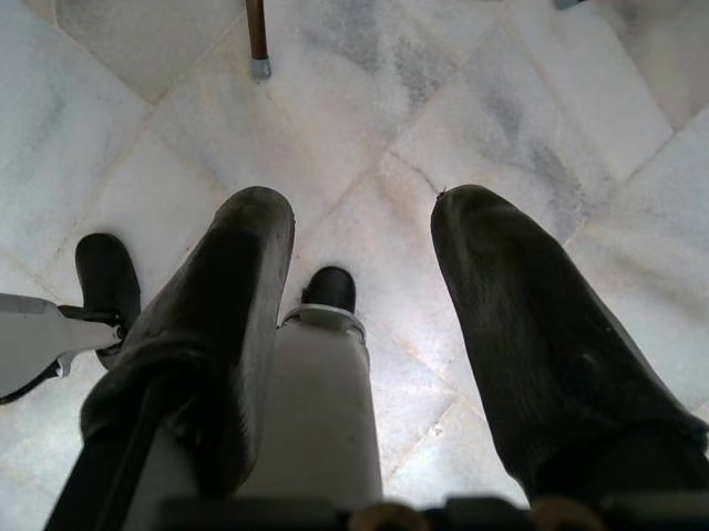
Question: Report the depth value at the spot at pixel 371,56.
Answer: 62.1cm

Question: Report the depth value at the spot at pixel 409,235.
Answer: 63.1cm

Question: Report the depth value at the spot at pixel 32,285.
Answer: 62.1cm

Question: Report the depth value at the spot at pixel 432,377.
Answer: 63.6cm

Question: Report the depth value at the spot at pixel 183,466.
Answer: 7.4cm

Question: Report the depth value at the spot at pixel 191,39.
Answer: 61.1cm

